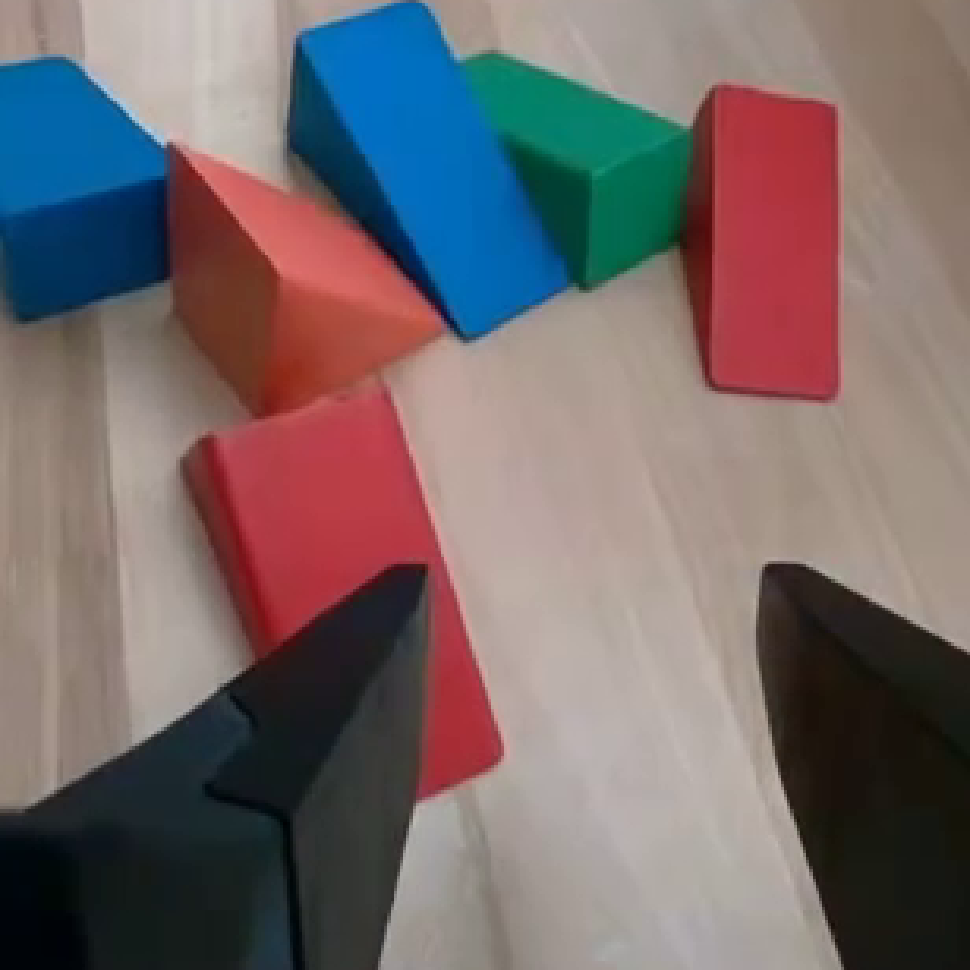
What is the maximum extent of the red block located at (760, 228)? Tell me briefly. Estimated 63 mm.
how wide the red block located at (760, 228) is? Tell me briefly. Somewhere near 32 mm.
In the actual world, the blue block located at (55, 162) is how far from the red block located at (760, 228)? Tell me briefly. roughly 132 mm
